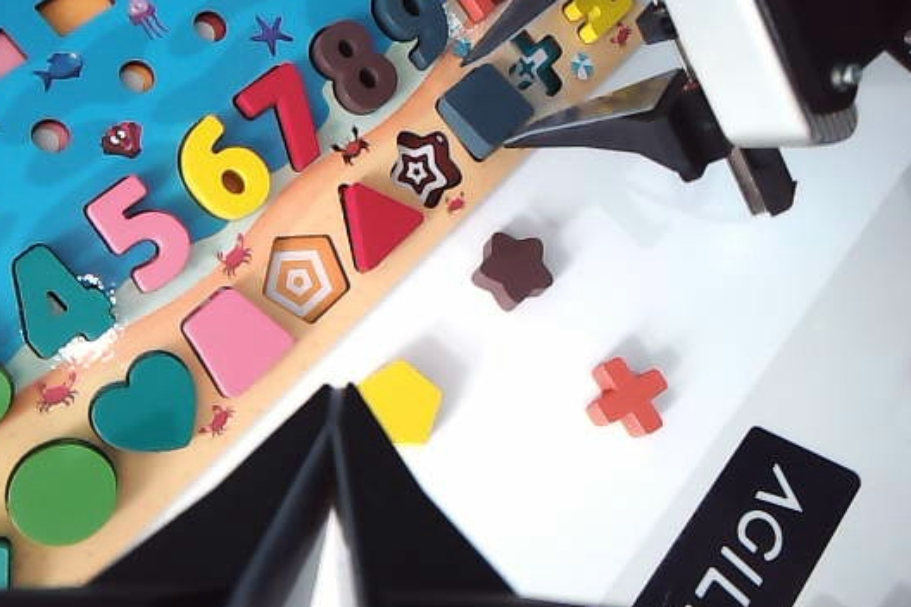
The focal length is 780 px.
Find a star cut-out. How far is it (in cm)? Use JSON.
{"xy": [511, 271], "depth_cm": 33.6}
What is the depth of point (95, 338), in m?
0.28
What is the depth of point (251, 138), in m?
0.31
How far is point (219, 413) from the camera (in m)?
0.29
